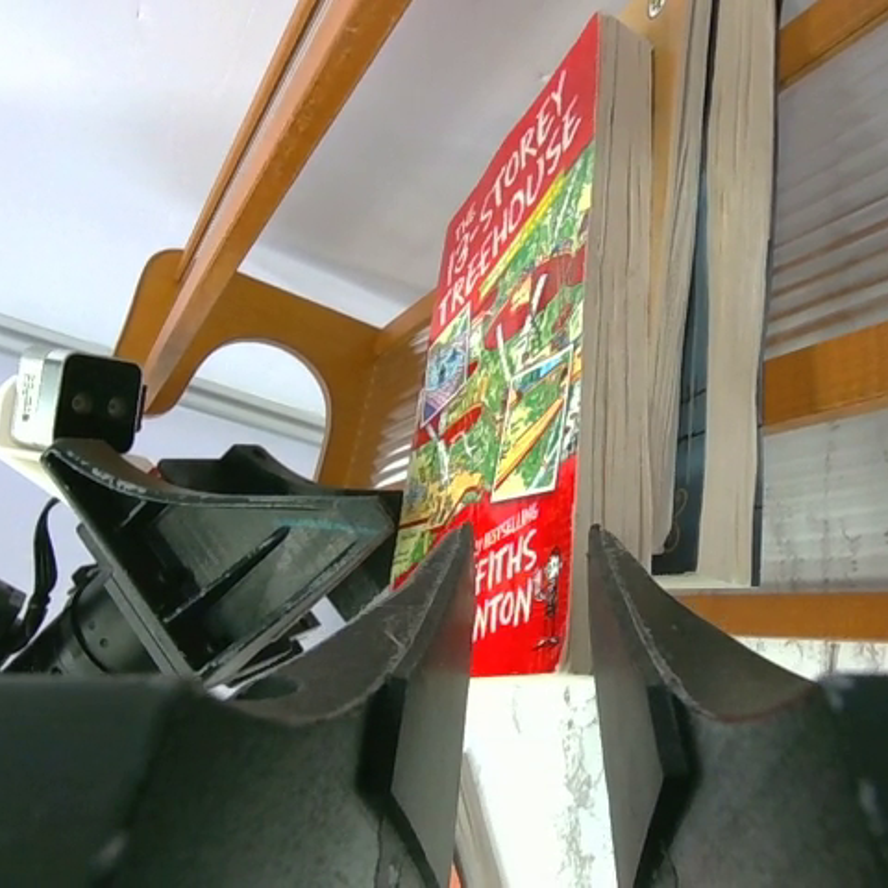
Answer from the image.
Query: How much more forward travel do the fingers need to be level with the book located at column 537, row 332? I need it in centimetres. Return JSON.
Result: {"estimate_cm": 7.9}
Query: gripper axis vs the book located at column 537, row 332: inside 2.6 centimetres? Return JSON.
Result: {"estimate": true}
